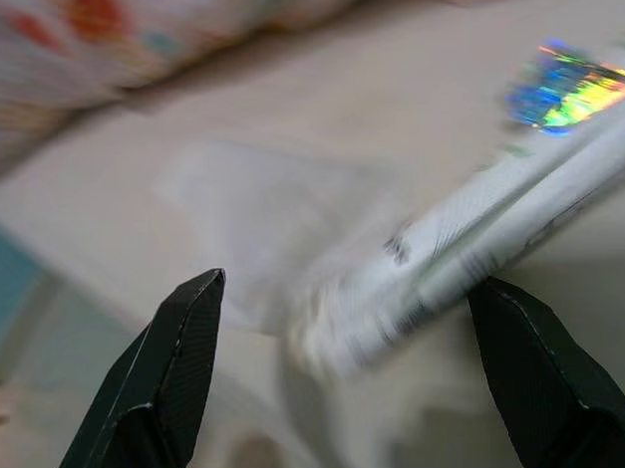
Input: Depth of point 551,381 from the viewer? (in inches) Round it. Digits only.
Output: 3
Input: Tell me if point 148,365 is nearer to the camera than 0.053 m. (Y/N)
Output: N
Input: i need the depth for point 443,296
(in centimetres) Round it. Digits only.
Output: 10
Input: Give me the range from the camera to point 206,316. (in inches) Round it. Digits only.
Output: 4
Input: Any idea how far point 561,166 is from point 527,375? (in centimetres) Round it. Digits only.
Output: 5
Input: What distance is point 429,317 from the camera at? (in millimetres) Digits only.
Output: 102
